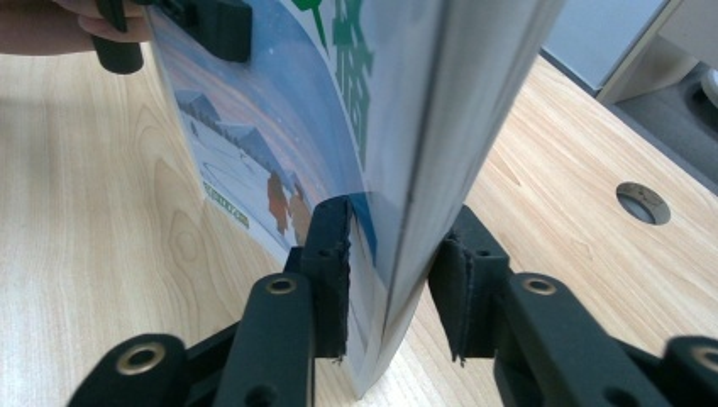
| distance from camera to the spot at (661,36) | 1.26 meters. |
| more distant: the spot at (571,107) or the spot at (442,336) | The spot at (571,107). |
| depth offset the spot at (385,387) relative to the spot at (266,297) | 0.15 meters. |
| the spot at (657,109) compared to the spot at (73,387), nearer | The spot at (73,387). |
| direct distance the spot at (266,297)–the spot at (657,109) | 1.98 meters. |
